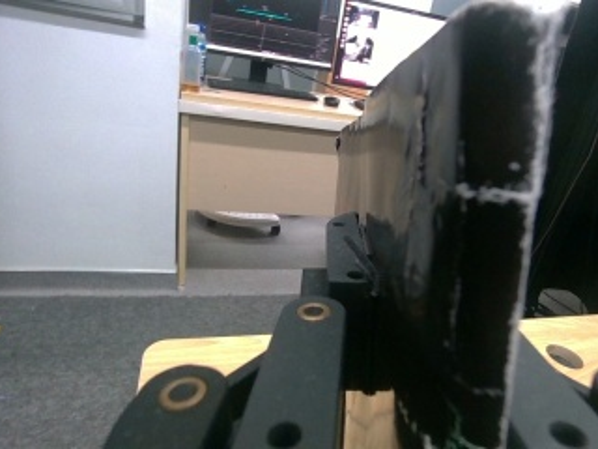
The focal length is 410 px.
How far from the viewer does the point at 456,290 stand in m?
0.046

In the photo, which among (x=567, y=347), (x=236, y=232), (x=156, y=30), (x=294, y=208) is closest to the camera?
(x=567, y=347)

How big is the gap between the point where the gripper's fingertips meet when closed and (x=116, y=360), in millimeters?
1317

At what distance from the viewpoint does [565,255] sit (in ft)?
5.053

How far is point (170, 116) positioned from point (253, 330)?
2.510ft

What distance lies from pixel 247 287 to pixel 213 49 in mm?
971

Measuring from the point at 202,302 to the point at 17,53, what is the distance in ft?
3.119

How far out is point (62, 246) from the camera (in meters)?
1.459

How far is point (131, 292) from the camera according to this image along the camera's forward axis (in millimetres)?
1538

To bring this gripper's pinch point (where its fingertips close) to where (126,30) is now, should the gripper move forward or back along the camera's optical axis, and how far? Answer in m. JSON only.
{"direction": "forward", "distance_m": 1.104}

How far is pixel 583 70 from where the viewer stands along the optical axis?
129.9 cm

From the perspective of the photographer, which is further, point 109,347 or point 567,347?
point 109,347

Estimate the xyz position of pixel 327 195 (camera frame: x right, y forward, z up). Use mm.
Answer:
(117, 1591, 114)

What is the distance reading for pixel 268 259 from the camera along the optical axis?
6.209 feet

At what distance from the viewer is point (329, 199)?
5.249 ft

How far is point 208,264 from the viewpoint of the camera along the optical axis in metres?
1.777

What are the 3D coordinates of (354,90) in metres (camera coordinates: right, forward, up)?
(0.252, 1.820, 0.605)

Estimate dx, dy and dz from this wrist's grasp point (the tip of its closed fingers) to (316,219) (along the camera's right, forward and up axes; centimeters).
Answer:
(9.2, 229.4, 3.5)

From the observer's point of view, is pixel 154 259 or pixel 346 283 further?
pixel 154 259

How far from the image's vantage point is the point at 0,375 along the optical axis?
1145 mm

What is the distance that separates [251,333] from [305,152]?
67.4 centimetres

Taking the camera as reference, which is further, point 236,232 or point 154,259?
point 236,232

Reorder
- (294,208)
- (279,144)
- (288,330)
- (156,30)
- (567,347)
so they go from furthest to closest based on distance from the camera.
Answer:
1. (294,208)
2. (279,144)
3. (156,30)
4. (567,347)
5. (288,330)

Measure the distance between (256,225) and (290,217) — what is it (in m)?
0.322

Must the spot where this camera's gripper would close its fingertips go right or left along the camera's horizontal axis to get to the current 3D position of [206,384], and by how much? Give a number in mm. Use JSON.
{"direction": "left", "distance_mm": 31}

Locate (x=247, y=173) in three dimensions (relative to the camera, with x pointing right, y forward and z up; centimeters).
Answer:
(-18.3, 148.8, 18.6)

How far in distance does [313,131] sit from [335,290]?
142.7cm
